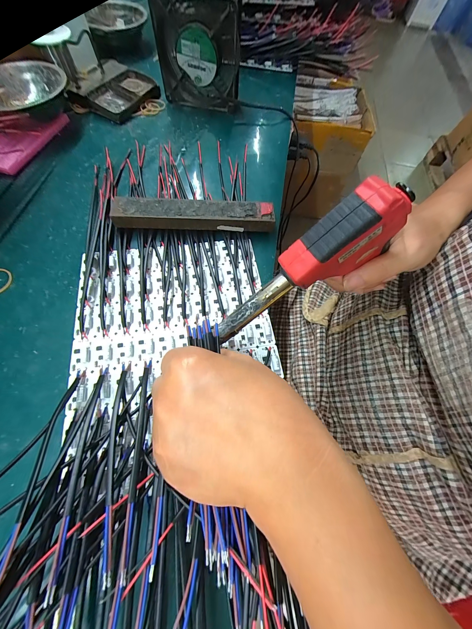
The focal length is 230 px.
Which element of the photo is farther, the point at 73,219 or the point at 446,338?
the point at 73,219

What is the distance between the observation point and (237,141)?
1.233 ft

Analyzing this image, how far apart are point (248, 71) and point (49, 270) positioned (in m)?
0.545

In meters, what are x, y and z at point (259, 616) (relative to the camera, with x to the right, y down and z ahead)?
(0.013, 0.163, 0.124)

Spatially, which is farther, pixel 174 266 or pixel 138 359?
pixel 174 266

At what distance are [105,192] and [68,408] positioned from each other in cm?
25.9

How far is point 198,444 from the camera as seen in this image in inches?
4.62

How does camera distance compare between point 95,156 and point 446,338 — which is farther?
point 95,156

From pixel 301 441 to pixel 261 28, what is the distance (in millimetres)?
687

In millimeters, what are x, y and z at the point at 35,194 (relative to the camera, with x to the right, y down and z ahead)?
(-260, -156, 299)

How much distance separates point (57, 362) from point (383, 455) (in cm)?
32.7

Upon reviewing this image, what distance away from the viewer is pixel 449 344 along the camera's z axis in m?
0.177

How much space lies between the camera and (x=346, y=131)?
0.919 m

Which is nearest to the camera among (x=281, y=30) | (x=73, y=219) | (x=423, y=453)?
(x=423, y=453)

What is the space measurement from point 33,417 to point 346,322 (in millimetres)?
339

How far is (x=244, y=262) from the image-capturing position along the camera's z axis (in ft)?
0.898

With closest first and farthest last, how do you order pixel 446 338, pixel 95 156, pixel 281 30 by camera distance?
pixel 446 338, pixel 95 156, pixel 281 30

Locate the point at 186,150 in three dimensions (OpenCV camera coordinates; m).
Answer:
(-0.076, -0.252, 0.352)

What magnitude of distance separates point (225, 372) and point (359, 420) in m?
0.199

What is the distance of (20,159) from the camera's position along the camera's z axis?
0.307 meters

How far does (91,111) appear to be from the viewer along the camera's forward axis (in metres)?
0.380

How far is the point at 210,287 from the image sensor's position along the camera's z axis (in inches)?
10.19

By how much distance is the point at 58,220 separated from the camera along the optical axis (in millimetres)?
285
